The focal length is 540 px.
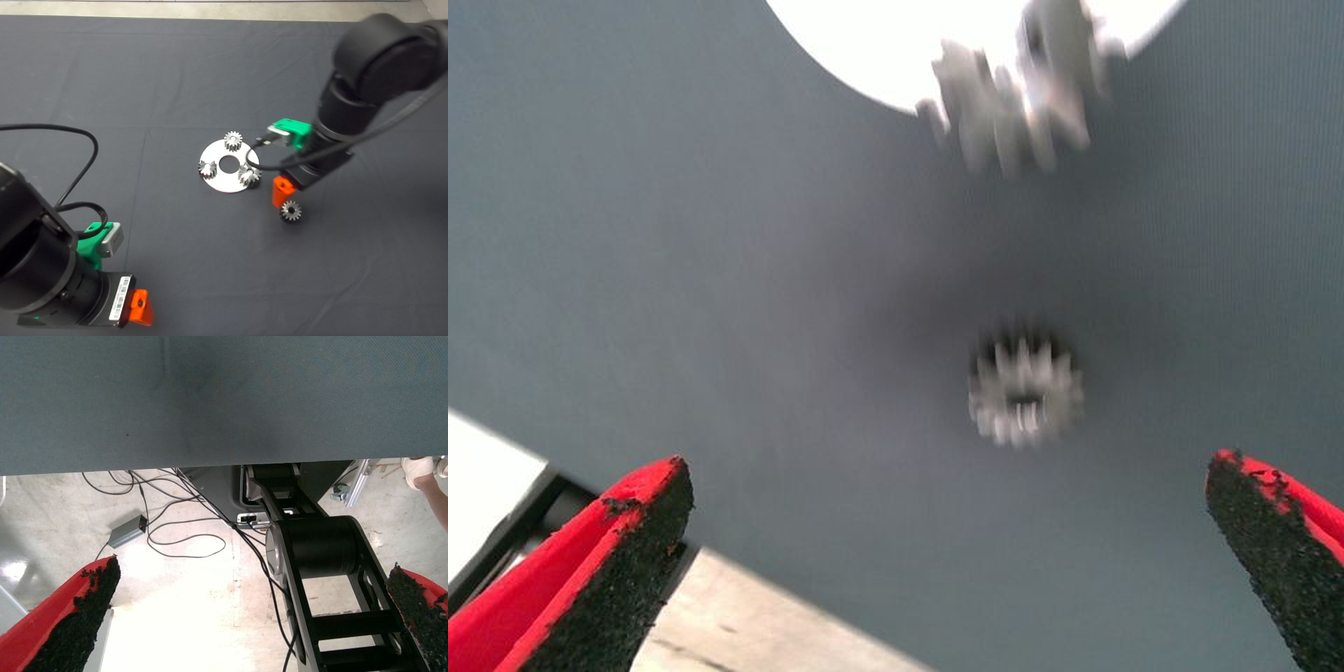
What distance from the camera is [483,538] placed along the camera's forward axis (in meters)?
0.481

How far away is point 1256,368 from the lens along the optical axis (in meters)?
0.199

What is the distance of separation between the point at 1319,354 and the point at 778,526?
0.259m

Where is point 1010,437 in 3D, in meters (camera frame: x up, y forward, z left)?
(-0.048, 0.234, -0.046)

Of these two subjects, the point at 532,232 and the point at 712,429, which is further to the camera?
the point at 712,429

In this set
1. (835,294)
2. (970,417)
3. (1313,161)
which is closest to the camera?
(1313,161)

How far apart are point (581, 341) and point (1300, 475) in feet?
1.032

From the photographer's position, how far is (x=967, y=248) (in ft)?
0.634

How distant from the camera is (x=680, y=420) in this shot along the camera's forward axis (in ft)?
0.847

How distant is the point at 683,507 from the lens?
91 mm

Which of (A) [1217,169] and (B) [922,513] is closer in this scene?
(A) [1217,169]

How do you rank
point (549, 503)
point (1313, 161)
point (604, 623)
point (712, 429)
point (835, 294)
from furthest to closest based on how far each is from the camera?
1. point (549, 503)
2. point (712, 429)
3. point (835, 294)
4. point (1313, 161)
5. point (604, 623)

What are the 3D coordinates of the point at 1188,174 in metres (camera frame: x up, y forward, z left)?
(0.049, 0.169, -0.090)

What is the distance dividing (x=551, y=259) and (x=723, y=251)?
76 millimetres

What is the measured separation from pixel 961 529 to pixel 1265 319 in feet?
0.544

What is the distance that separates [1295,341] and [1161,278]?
0.056 metres

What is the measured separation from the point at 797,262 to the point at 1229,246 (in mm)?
153

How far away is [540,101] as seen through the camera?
0.608 ft

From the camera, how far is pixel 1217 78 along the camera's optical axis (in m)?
0.155

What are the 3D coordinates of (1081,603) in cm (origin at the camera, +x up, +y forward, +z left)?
(-14.9, 28.9, -9.6)

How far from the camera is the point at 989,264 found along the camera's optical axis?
0.640 ft

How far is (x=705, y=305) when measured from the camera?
0.728ft

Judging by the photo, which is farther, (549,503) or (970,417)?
(549,503)
